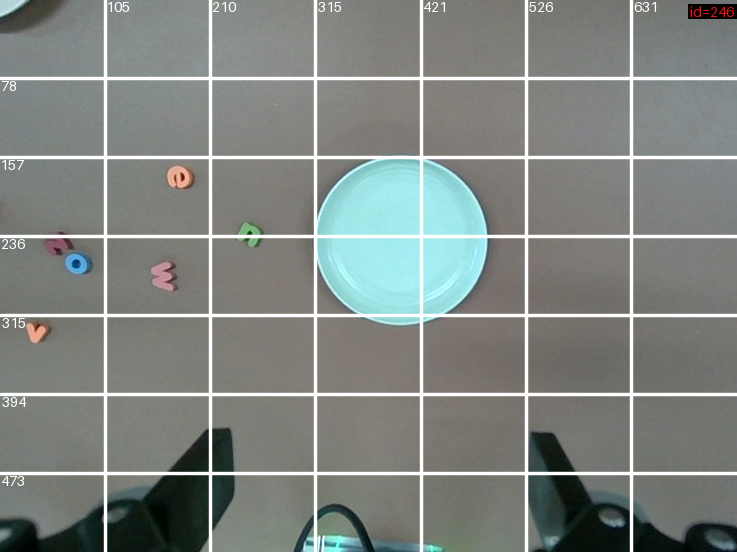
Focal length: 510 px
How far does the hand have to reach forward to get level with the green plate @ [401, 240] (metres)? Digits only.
0.440
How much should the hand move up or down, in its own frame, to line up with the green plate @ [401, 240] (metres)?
up 0.032
